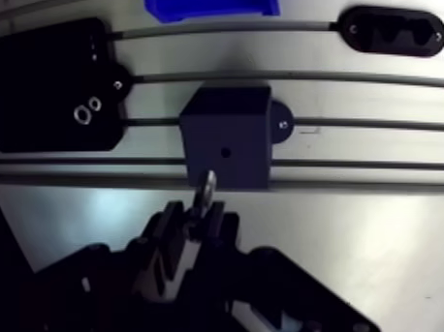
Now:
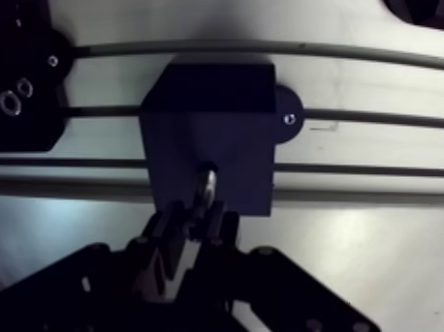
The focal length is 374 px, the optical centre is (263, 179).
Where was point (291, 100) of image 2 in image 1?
[283, 111]
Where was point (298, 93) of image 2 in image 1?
[289, 106]
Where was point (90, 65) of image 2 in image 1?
[143, 88]
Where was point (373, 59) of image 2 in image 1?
[341, 79]
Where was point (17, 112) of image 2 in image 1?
[87, 122]
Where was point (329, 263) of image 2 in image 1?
[325, 244]
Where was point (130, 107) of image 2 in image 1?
[172, 119]
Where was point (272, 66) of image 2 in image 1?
[269, 87]
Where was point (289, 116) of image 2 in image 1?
[283, 123]
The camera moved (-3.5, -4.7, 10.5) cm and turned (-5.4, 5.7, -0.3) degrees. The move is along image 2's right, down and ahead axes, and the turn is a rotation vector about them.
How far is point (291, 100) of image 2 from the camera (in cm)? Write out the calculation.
Same point in image 1: (283, 111)
Lens distortion: small
With the camera's turn undone = (283, 111) rotated by (5.4, -5.7, 0.3) degrees = (246, 74)
Shift in x = 246 - 291 = -45 px
Pixels from centre = 246 - 263 = -17 px
Depth = (focal length * move right - pixels from centre * move ahead) / shift = (374 * (-3.5) - (-17) * 10.5) / (-45) = (-1309 - (-178.5)) / (-45) = -1130.5 / (-45) = 25.1 cm
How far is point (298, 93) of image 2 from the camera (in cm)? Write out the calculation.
Same point in image 1: (289, 106)
Lens distortion: small
With the camera's turn undone = (289, 106) rotated by (5.4, -5.7, 0.3) degrees = (252, 69)
Shift in x = 252 - 298 = -46 px
Pixels from centre = 252 - 263 = -11 px
Depth = (focal length * move right - pixels from centre * move ahead) / shift = (374 * (-3.5) - (-11) * 10.5) / (-46) = (-1309 - (-115.5)) / (-46) = -1193.5 / (-46) = 25.9 cm
